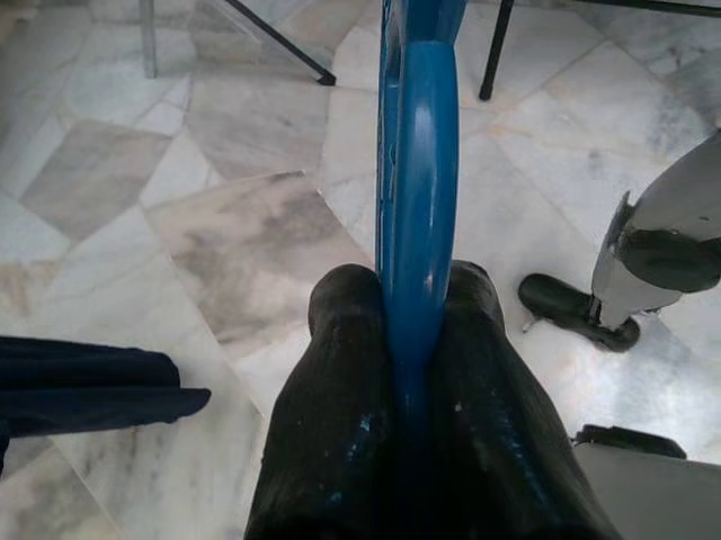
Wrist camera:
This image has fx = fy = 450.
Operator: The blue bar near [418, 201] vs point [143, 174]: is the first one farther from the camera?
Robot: nope
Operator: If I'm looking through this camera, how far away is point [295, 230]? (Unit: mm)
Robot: approximately 830 millimetres
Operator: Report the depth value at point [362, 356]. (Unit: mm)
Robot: approximately 63 millimetres
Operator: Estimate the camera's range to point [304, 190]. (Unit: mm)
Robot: approximately 848 millimetres
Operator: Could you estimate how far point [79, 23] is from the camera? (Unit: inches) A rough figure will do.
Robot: approximately 40 inches
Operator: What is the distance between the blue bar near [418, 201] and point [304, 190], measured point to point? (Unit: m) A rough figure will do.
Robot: approximately 0.80 metres
